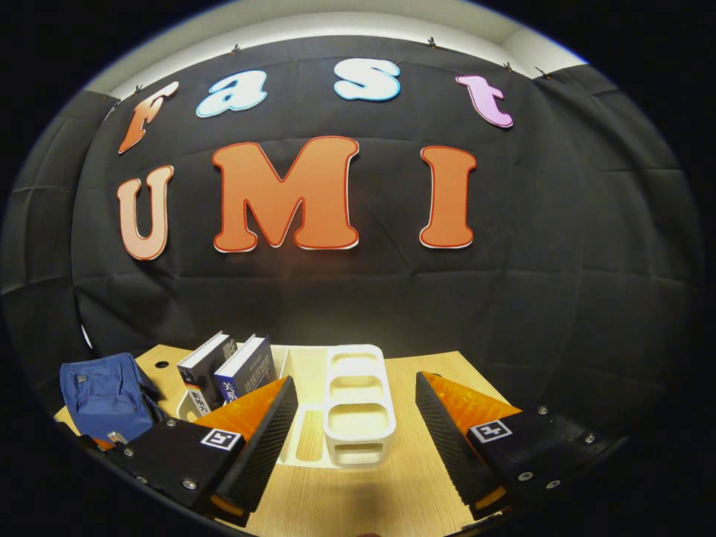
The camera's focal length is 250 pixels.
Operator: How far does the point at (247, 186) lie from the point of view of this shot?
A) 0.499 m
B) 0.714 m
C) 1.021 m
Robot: A)
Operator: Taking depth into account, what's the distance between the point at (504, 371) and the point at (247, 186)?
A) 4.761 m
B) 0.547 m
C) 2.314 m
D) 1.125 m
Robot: D)
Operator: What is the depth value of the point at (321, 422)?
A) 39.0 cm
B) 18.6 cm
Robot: A)
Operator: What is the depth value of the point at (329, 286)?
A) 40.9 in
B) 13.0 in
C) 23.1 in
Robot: C)
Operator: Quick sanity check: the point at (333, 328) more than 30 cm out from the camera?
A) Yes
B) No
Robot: A)
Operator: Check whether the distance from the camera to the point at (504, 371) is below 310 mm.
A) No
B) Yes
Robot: A)
